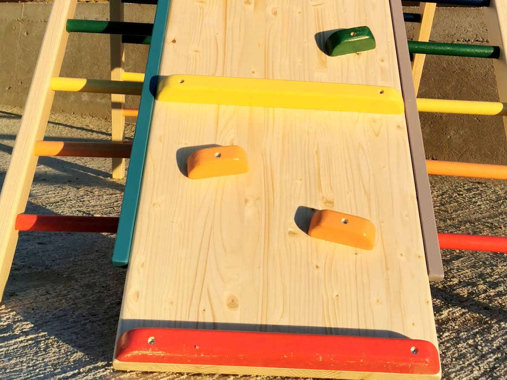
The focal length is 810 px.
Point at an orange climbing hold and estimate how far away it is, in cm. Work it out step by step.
Location: (342, 228)
Edge pixels: (309, 221), (374, 236)
Size in pixels = √((374 - 309)² + (236 - 221)²) = 67 px
Physical size ≈ 10.0 cm
Depth = focal length · physical size / size in pixels = 810 · 10.0 / 67 = 120.9 cm
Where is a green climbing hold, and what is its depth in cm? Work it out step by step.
Location: (349, 41)
Edge pixels: (323, 46), (374, 37)
Size in pixels = √((374 - 323)² + (46 - 37)²) = 52 px
Physical size ≈ 9.2 cm
Depth = focal length · physical size / size in pixels = 810 · 9.2 / 52 = 143.3 cm
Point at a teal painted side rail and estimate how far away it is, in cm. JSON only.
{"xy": [150, 86], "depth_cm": 138.1}
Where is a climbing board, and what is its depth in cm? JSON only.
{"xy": [288, 152], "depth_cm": 132.1}
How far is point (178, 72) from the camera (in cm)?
139.6
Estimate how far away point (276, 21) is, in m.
1.49
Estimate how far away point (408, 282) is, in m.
1.21
